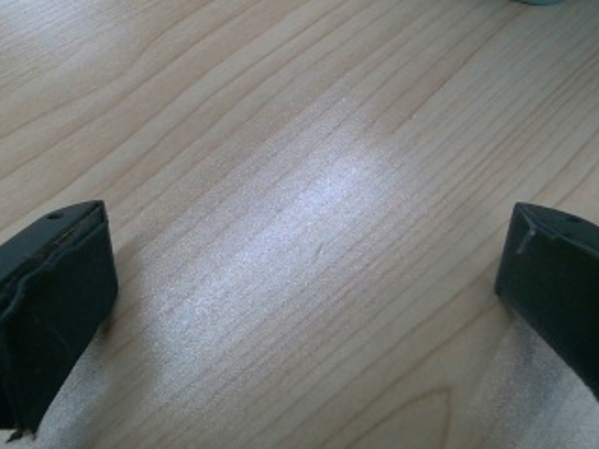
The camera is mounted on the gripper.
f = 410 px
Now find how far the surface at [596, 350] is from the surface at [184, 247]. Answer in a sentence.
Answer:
distance from the surface at [184, 247] to the surface at [596, 350] is roughly 3.3 inches
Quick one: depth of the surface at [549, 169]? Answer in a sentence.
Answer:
The estimated depth of the surface at [549, 169] from the camera is 4.6 inches.
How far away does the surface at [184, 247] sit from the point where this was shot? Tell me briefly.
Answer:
The surface at [184, 247] is at a depth of 3.9 inches.
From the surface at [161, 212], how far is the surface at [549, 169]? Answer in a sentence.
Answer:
The surface at [549, 169] lies at a distance from the surface at [161, 212] of about 4.2 inches.
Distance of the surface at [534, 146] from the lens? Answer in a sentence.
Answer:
The distance from the camera to the surface at [534, 146] comes out to 4.7 inches.
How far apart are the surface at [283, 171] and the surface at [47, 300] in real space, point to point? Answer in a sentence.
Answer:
A string stretched from the surface at [283, 171] to the surface at [47, 300] would measure 2.6 inches.
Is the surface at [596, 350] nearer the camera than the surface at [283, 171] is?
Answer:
Yes.
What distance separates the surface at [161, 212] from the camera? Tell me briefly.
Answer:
The surface at [161, 212] sits 4.1 inches from the camera.
